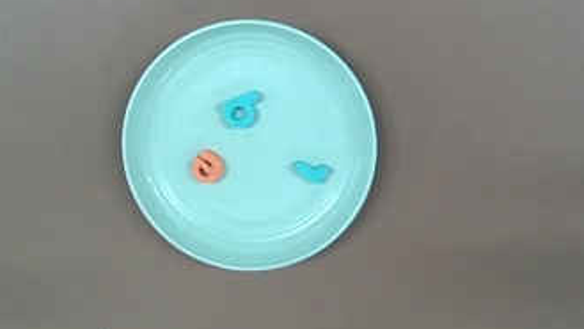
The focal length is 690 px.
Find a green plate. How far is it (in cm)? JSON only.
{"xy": [272, 212], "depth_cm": 56.4}
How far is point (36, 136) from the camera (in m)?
0.562
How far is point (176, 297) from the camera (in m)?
0.582
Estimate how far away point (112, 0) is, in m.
0.544
